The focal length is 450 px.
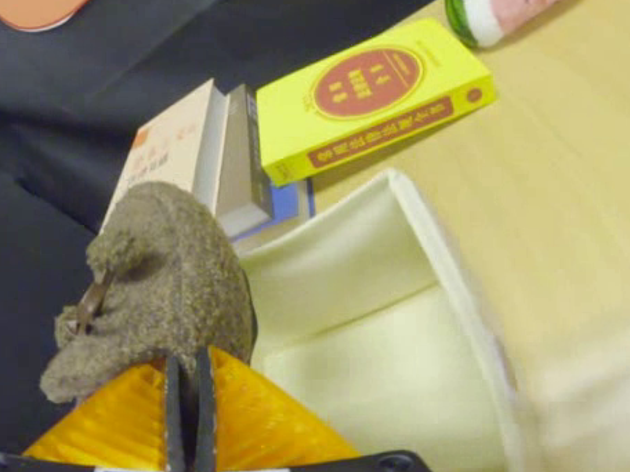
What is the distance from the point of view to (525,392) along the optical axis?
29.6 centimetres

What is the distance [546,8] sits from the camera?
47.2 cm

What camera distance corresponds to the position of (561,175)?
0.374 meters

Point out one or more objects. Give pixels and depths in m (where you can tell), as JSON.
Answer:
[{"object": "open cream storage box", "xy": [416, 329], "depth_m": 0.367}, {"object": "flat yellow book", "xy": [376, 95], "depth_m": 0.485}, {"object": "fuzzy brown-grey shoe", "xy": [156, 289]}]

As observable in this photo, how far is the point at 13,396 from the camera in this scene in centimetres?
69.2

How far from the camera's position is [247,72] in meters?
0.758

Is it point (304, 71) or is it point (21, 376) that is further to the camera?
point (21, 376)

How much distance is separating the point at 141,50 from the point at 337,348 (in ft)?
2.186

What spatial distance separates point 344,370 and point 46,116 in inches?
30.99

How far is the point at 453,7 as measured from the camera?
0.474 m

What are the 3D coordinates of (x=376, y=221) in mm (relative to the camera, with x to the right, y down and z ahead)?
(39, -9, 282)

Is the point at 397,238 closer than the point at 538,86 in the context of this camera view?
Yes

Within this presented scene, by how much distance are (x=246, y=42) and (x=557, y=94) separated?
0.543 meters

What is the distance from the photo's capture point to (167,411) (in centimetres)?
10.8

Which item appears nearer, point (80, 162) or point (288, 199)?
point (288, 199)

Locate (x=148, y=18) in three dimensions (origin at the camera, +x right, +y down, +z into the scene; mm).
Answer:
(-278, -431, 646)

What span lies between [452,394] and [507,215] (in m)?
0.187

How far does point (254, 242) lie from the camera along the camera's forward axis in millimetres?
516
